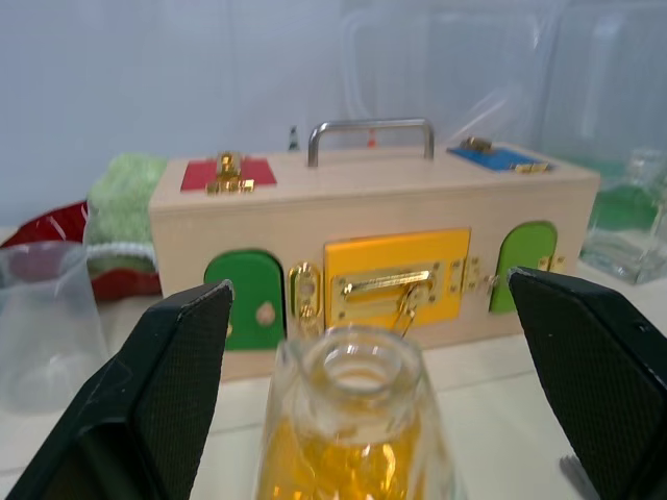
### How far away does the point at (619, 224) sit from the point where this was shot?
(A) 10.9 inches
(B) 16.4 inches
(B) 16.4 inches

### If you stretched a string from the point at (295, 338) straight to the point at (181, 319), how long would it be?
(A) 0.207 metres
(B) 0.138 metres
(A) 0.207 metres

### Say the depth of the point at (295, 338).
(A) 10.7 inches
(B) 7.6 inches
(A) 10.7 inches

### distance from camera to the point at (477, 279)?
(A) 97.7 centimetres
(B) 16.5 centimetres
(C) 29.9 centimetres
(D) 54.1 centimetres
(C) 29.9 centimetres

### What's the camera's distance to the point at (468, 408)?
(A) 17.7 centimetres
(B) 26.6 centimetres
(B) 26.6 centimetres

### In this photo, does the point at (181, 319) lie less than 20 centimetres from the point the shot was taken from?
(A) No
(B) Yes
(B) Yes

